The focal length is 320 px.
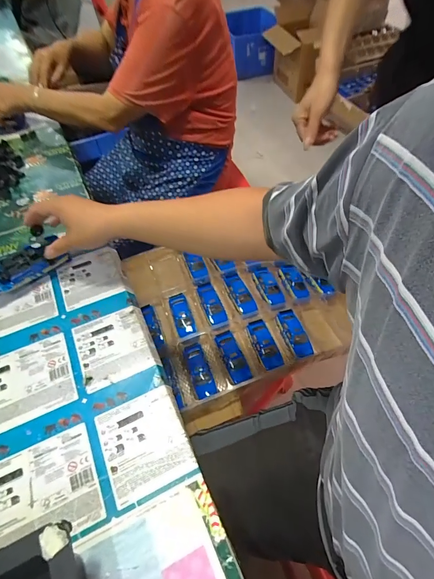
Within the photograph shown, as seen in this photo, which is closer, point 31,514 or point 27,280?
point 31,514

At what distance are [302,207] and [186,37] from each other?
830mm

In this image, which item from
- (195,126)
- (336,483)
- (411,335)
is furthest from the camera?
(195,126)

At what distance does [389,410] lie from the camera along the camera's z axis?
0.708ft

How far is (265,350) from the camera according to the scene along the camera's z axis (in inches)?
30.28

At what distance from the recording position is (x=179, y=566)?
32.7cm

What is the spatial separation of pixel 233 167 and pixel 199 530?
956 millimetres

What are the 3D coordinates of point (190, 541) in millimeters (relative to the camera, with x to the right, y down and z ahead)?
(-28, 265, 339)

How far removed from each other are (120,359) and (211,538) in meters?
0.243

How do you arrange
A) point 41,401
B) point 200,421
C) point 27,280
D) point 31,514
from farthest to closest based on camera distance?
point 200,421 → point 27,280 → point 41,401 → point 31,514

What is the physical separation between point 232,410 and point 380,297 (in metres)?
0.569

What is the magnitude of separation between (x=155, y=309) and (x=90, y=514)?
54.8cm

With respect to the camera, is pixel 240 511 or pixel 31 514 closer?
pixel 31 514

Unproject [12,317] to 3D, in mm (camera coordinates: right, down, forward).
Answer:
(-327, 45, 516)

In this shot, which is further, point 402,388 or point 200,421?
point 200,421

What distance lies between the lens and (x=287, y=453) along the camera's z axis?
18.14 inches

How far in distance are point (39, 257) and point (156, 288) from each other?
0.375 metres

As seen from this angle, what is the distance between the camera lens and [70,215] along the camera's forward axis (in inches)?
18.99

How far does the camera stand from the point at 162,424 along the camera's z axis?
1.340ft

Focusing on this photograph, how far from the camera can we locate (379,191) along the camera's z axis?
0.225m

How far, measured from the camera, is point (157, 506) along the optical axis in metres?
0.356

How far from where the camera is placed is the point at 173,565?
1.073ft

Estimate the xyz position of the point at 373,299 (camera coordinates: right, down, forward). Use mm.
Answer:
(110, 7, 227)
